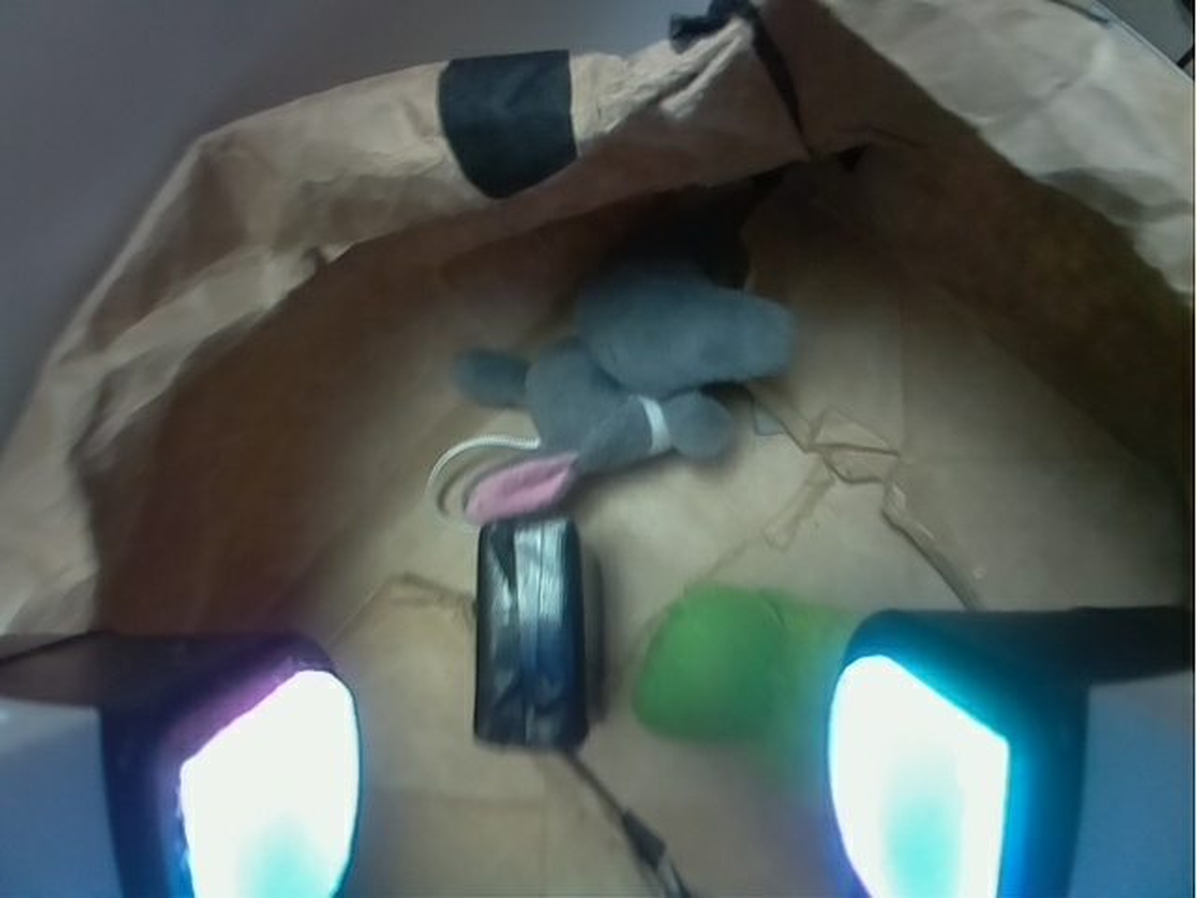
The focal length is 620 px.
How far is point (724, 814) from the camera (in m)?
0.150
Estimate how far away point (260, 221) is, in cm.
10.4
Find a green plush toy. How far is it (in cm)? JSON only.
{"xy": [739, 663], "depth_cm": 13.1}
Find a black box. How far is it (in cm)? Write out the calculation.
Position in the image: (533, 633)
Opposite edges: (531, 517), (531, 749)
Size in the image = 749 − 517 = 232 px
True size ≈ 4.7 cm
Distance from the camera = focal length × true size ÷ size in the image = 620 × 4.7 ÷ 232 = 12.6 cm
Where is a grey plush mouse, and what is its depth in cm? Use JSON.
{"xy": [636, 375], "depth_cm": 13.7}
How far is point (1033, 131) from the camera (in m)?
0.062
